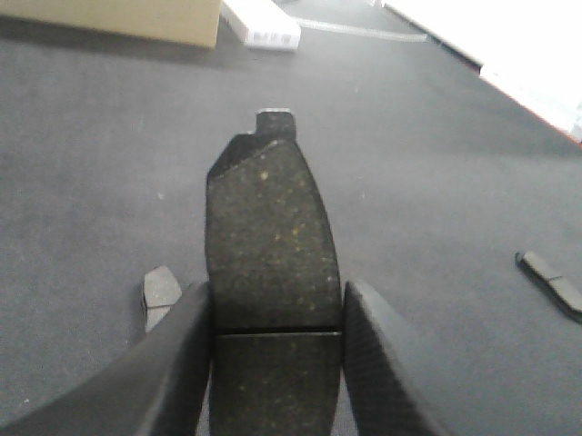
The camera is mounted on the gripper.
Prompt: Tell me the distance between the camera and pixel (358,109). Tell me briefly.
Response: 888 mm, roughly.

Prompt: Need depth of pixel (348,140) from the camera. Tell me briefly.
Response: Around 765 mm.

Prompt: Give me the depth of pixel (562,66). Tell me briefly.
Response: 1074 mm from the camera.

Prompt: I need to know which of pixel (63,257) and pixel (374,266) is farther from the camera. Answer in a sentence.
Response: That would be pixel (374,266).

